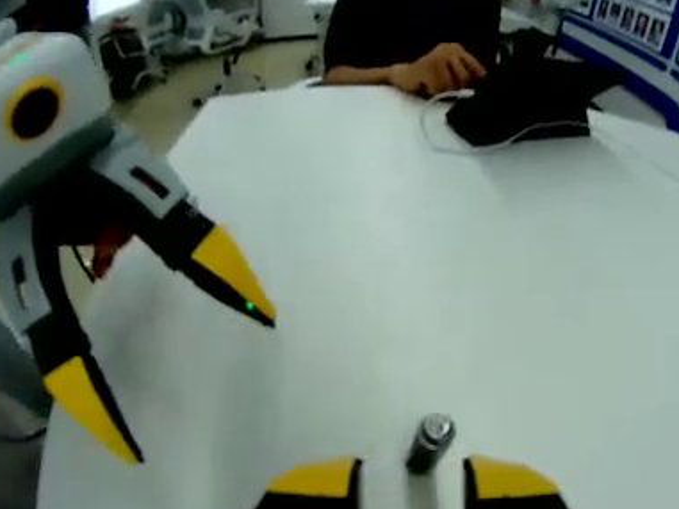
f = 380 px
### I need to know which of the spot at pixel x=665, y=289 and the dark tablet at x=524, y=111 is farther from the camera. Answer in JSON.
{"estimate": "dark tablet at x=524, y=111"}

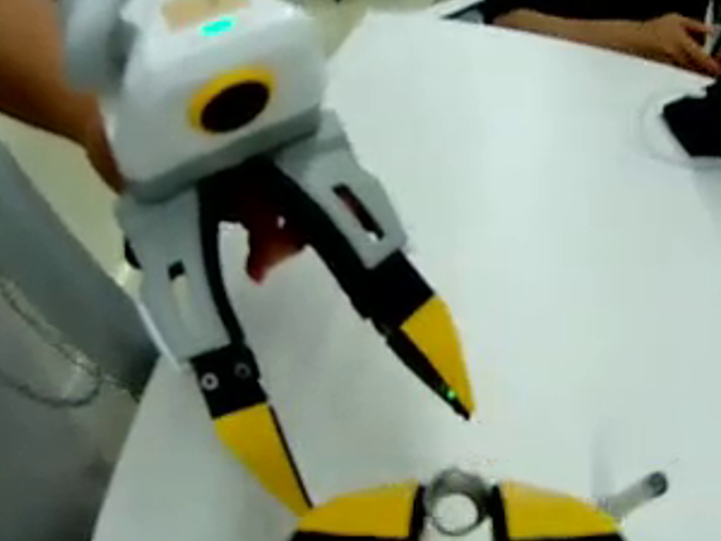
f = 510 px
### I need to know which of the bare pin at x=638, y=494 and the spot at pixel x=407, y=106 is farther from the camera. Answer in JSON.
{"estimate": "spot at pixel x=407, y=106"}

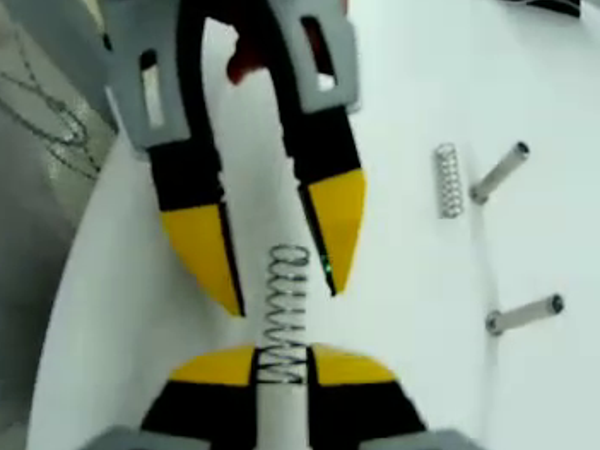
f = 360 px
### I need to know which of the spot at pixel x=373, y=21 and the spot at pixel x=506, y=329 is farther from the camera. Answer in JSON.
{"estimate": "spot at pixel x=373, y=21"}

